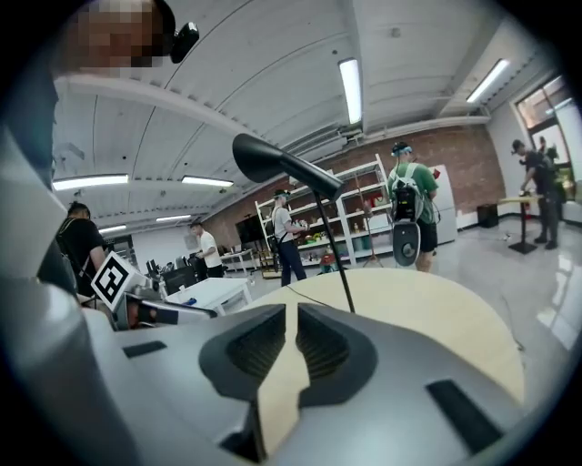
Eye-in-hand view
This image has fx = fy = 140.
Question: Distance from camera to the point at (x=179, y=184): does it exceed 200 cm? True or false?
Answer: true

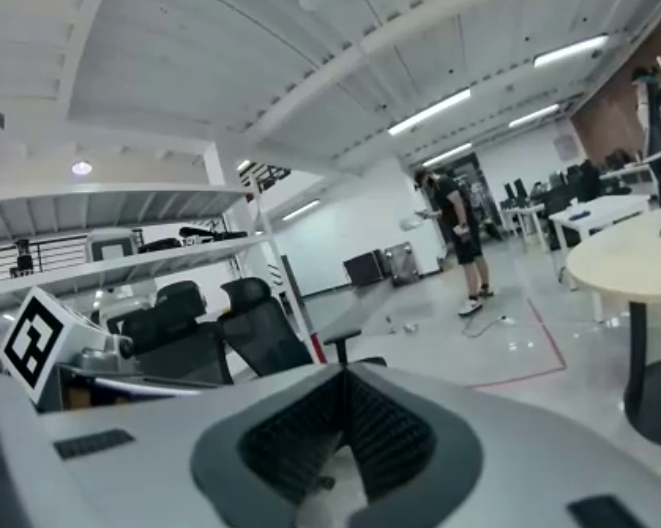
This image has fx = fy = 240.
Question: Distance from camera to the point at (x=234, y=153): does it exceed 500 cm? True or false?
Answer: false

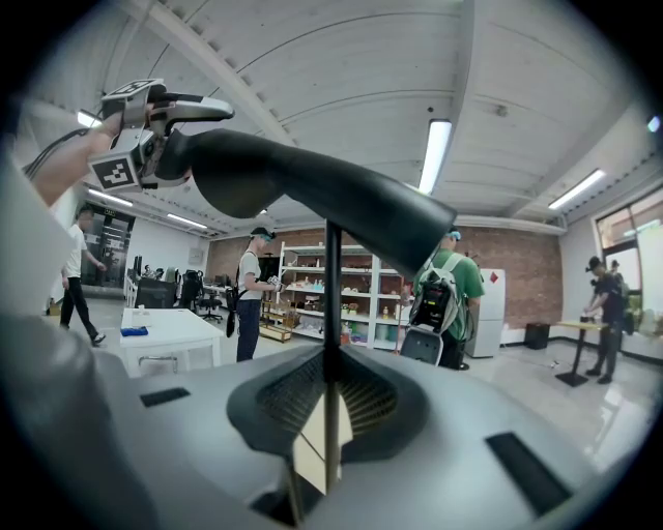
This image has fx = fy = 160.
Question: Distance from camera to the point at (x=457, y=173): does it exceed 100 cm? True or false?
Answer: true

